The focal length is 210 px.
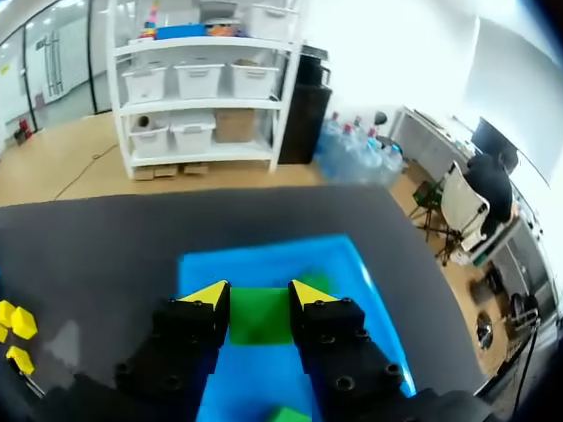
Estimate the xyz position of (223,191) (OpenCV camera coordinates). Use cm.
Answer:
(-9.5, -3.2, 33.7)

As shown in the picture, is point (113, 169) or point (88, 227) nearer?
point (88, 227)

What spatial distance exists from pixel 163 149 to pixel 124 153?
1.003 feet

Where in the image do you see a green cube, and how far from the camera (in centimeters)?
[260,315], 10.1 centimeters

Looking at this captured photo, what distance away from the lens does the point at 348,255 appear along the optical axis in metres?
0.207

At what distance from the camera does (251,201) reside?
0.334 m

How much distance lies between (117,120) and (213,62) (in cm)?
72.5

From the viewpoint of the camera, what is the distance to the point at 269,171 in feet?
5.329

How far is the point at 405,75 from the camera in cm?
157.1

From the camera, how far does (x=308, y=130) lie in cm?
154.7

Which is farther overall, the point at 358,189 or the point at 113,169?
the point at 113,169

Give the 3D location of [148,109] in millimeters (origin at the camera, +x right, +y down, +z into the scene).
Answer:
(-792, -615, 982)

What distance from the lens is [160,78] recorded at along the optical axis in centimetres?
91.6

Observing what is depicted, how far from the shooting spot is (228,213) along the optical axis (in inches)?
12.11

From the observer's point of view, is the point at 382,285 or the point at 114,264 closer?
the point at 114,264

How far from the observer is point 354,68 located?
148.3cm

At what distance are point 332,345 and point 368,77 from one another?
2131mm

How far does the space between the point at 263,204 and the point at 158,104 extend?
114.1 centimetres
